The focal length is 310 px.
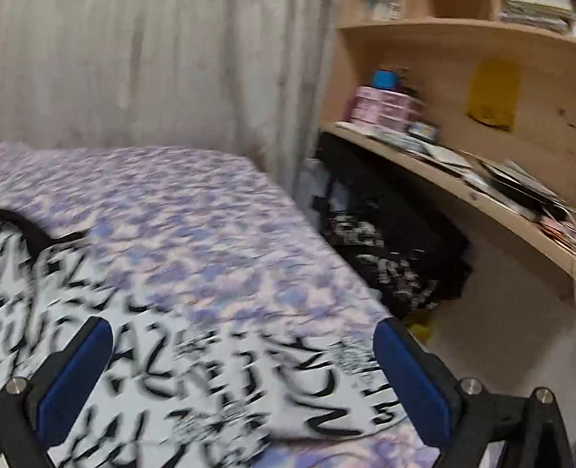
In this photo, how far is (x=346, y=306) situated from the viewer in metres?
0.620

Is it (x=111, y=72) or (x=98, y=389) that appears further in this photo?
(x=111, y=72)

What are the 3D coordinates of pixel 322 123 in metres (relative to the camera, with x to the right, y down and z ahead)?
(0.174, -0.512, 1.389)

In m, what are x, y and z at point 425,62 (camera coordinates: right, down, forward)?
(0.610, -0.705, 1.074)

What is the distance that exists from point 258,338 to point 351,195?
0.867m

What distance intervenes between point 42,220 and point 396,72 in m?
1.425

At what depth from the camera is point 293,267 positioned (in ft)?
2.311

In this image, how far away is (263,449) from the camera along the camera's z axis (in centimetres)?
30.4

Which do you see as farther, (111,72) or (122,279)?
(111,72)

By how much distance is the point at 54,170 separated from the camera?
878mm

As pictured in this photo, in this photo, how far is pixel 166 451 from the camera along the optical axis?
0.870 feet

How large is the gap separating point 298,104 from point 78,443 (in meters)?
1.503

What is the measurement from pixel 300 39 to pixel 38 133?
4.461 ft

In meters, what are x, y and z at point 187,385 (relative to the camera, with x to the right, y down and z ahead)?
(-0.129, 0.207, 0.366)

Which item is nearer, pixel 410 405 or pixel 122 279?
pixel 410 405

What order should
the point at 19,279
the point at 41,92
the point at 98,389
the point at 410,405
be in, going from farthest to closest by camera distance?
the point at 41,92 > the point at 19,279 > the point at 98,389 > the point at 410,405

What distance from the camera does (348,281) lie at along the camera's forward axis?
2.263 ft

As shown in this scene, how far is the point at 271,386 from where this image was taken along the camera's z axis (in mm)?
404

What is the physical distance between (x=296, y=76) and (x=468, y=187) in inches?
38.53

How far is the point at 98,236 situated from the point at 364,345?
2.046 feet

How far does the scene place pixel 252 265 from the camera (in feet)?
2.241

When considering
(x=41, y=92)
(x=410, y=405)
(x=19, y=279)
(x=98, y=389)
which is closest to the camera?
(x=410, y=405)

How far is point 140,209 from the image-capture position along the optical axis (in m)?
0.778
